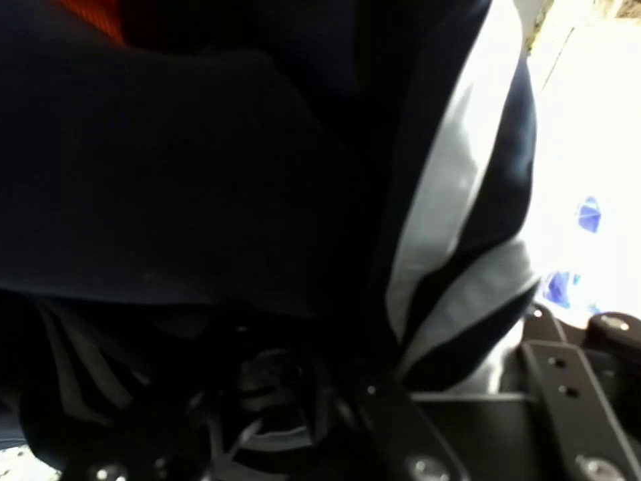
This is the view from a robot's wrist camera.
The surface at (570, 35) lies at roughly 0.576 m from the camera.
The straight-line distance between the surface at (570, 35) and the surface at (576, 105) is 0.090 m.
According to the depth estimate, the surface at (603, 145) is 0.528 m from the camera.
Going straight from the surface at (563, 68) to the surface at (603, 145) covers 0.109 m.
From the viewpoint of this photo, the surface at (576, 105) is 0.554 m away.
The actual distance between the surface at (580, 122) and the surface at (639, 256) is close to 0.162 m.
